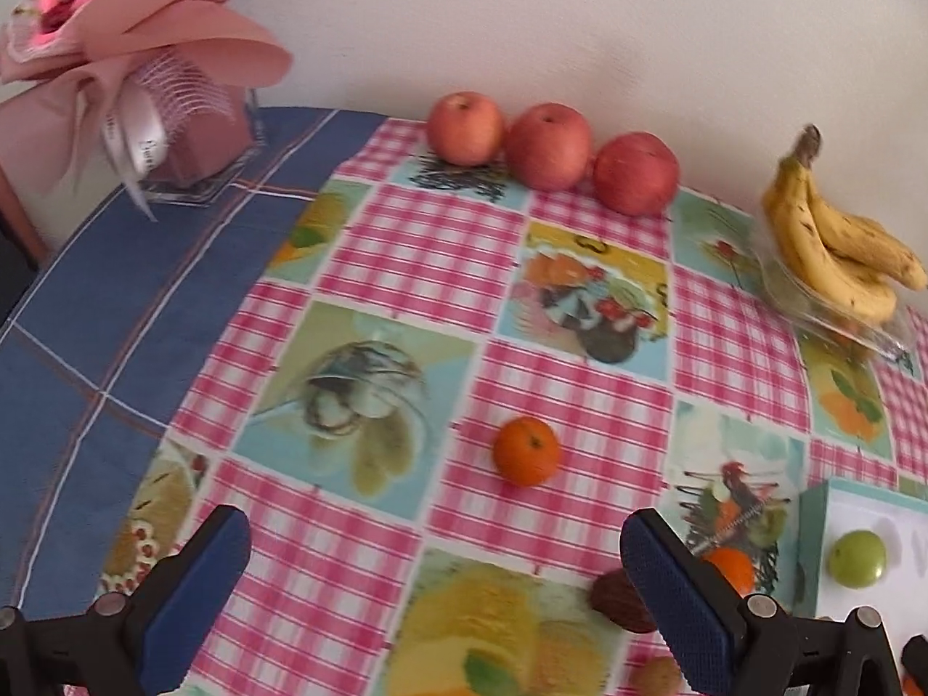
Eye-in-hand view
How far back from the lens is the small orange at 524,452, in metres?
Roughly 0.212 m.
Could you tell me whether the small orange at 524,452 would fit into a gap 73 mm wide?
Yes.
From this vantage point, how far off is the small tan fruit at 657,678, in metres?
Somewhere near 0.158 m.
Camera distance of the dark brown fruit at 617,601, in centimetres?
The dark brown fruit at 617,601 sits about 17.9 cm away.
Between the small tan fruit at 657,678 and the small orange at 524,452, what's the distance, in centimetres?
Roughly 13.7 cm.
